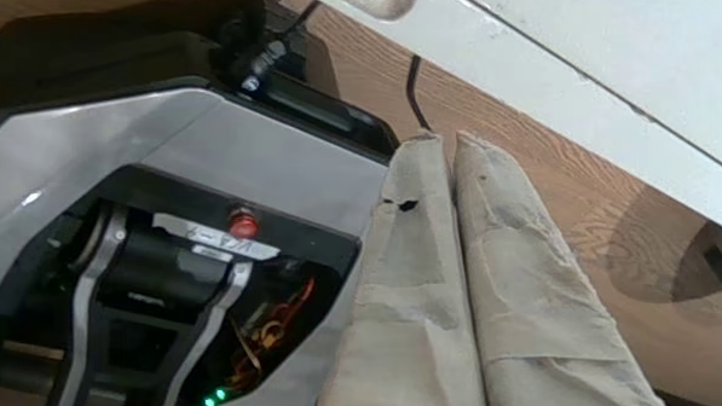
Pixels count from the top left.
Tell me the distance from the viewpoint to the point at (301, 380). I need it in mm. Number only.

943

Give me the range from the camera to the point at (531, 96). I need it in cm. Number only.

21.5

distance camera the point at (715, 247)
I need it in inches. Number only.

56.2

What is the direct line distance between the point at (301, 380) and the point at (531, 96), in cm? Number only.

77.6

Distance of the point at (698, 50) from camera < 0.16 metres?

no

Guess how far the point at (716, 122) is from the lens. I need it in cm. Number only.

24.2

